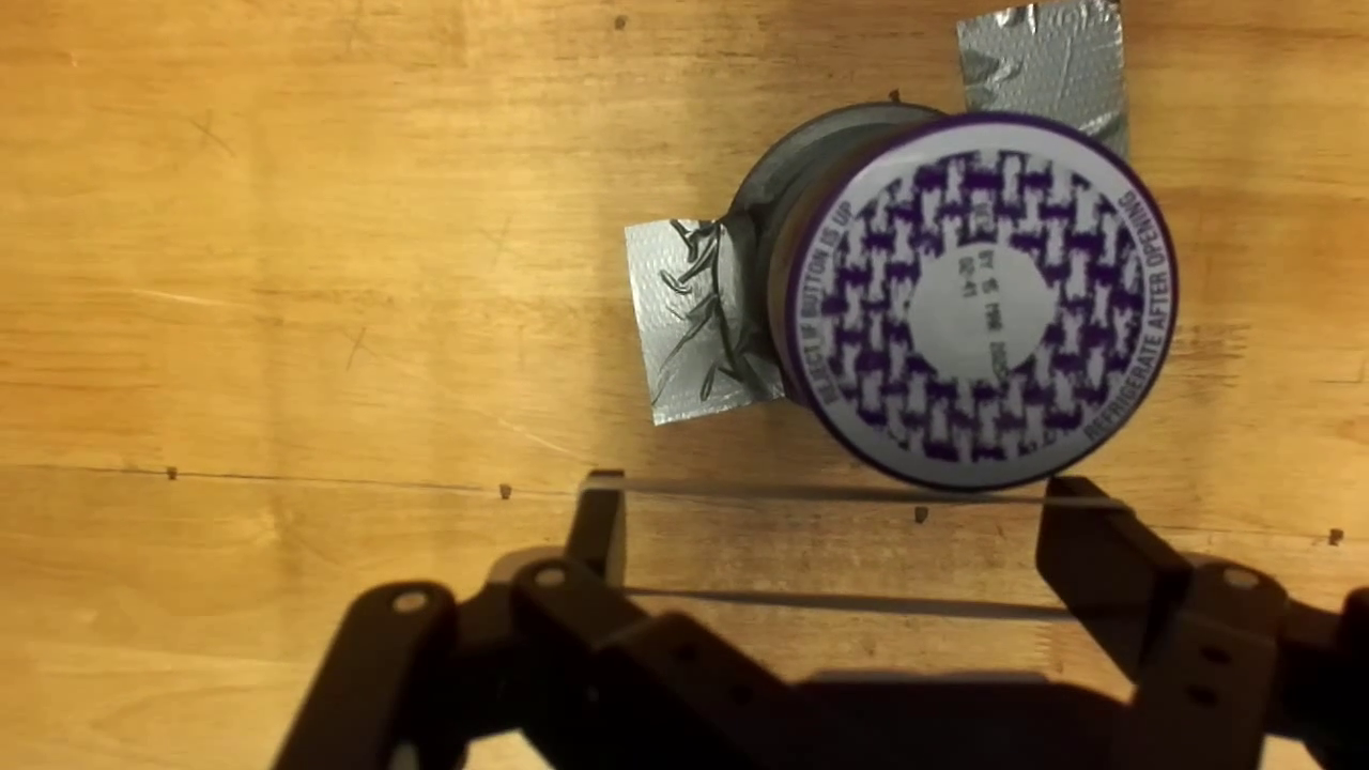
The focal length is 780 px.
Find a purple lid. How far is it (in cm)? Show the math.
Pixel: (986, 276)
Edge pixels: (824, 423), (1142, 185)
Size in pixels = sqrt((1142 - 824)^2 + (423 - 185)^2) = 397 px
Real size: about 6.4 cm
Distance from the camera = focal length * real size / size in pixels = 780 * 6.4 / 397 = 12.6 cm
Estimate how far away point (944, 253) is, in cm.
13.2
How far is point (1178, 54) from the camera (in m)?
0.24
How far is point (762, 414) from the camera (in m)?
0.28
